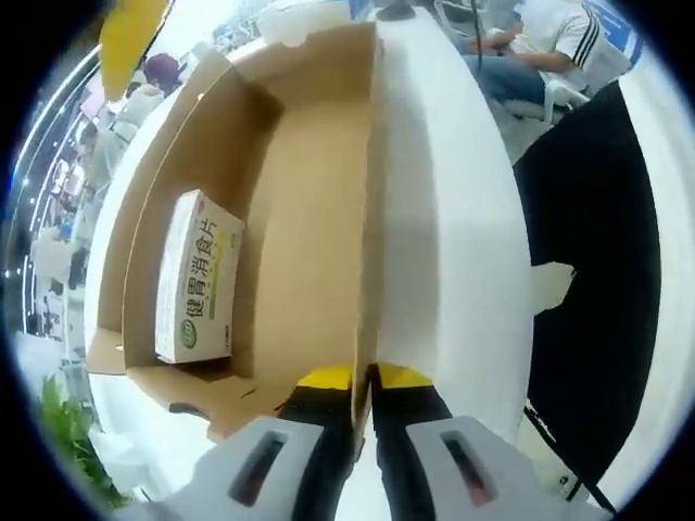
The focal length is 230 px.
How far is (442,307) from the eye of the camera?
142 mm

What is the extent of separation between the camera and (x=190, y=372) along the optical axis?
11.5cm

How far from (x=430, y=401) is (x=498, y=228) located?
0.132 metres

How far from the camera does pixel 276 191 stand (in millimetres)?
183

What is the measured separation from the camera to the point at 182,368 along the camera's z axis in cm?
11.5

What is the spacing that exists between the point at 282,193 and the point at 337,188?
1.93 inches

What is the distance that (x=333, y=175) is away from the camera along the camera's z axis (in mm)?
174

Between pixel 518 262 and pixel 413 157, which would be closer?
pixel 518 262

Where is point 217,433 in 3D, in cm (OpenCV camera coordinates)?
(-6.1, 7.3, 6.4)

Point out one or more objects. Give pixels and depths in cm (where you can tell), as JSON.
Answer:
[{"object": "small white carton", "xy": [198, 278], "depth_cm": 12.8}, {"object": "lid", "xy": [371, 218]}]

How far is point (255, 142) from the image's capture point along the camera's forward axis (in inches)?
7.96

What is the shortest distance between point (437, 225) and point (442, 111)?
127 millimetres

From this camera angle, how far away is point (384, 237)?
16.1cm

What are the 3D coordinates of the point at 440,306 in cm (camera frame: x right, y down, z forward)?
(5.2, 2.8, 14.3)

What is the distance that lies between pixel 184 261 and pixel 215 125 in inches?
5.23

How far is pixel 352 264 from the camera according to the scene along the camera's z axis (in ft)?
0.511

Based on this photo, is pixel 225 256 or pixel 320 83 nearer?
pixel 225 256

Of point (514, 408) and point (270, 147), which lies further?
point (270, 147)
